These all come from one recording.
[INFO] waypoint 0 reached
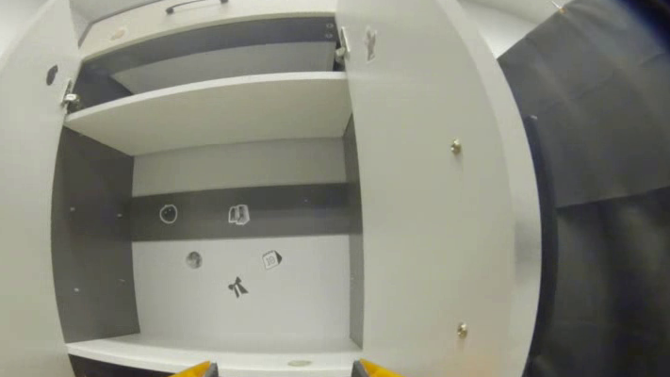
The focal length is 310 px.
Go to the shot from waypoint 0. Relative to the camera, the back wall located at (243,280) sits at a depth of 0.565 m.
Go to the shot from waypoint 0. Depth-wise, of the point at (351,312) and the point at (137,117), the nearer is the point at (137,117).
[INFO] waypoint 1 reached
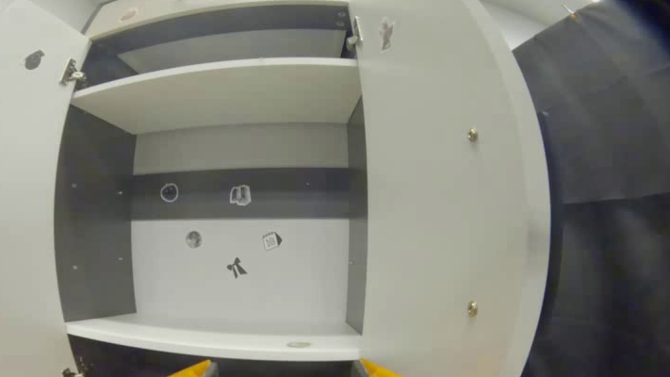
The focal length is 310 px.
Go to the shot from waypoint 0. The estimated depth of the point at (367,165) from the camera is 0.329 m.
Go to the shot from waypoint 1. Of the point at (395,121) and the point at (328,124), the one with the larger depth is the point at (328,124).
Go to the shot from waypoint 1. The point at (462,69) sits 0.151 m from the camera.
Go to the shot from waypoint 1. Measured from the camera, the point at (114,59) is 0.454 m away.
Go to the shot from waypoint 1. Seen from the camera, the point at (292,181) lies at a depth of 0.613 m.
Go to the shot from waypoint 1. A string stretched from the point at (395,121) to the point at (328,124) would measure 0.380 m.
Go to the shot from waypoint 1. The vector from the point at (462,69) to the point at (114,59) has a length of 0.640 m.
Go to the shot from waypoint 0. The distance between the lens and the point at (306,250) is 0.586 m.
